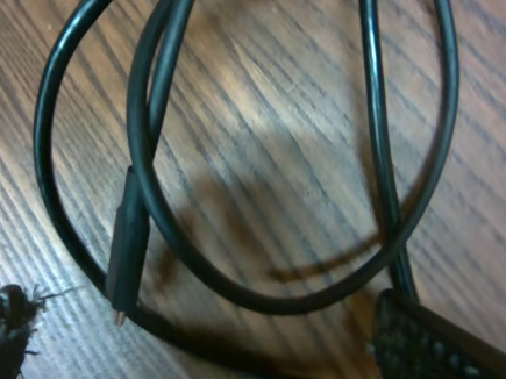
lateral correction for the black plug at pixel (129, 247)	left
